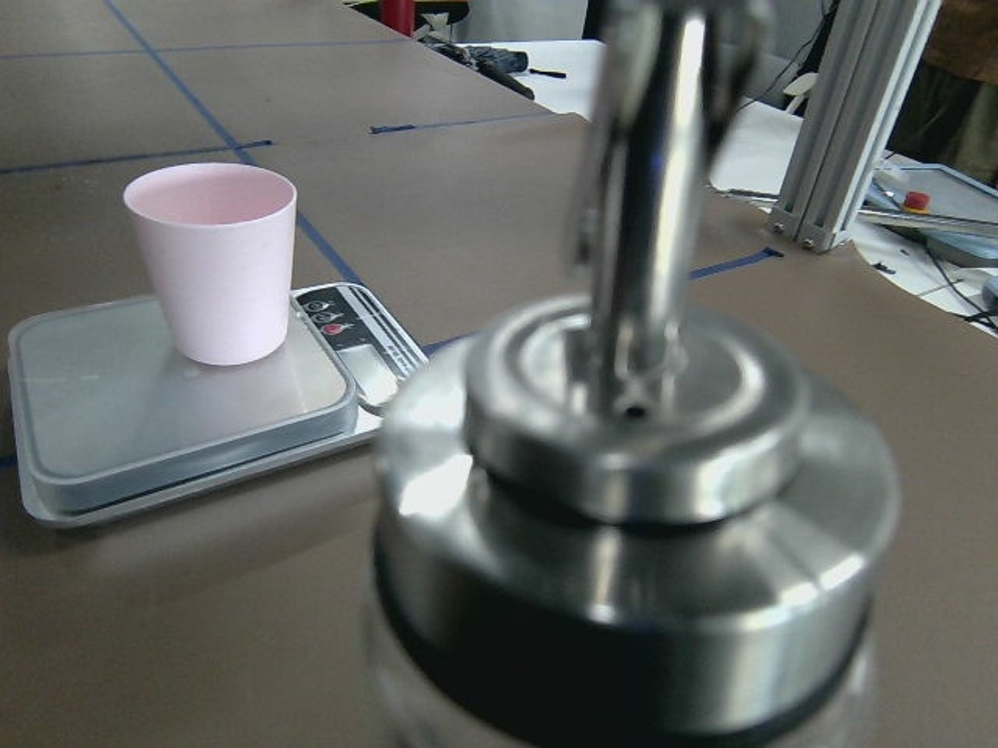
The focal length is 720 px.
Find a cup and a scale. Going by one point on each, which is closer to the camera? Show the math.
Cup: pixel (195, 206), depth ≈ 37.3 cm
Scale: pixel (130, 427), depth ≈ 32.9 cm
Depths: 32.9 < 37.3
Answer: scale
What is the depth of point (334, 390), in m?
0.366
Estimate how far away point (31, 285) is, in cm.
48.6
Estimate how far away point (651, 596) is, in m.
0.120
